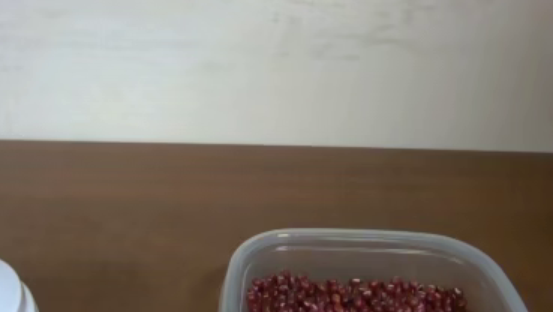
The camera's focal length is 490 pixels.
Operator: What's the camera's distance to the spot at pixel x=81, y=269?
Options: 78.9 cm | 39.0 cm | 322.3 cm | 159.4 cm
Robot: 39.0 cm
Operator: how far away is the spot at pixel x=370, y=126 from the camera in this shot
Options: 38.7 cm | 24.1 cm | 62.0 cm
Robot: 62.0 cm
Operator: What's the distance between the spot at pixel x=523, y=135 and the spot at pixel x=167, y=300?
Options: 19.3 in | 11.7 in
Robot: 19.3 in
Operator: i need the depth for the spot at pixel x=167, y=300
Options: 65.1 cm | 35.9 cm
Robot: 35.9 cm
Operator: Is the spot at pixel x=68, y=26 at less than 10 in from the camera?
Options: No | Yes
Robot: No
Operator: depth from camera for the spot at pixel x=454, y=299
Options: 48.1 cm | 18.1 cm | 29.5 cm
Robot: 29.5 cm
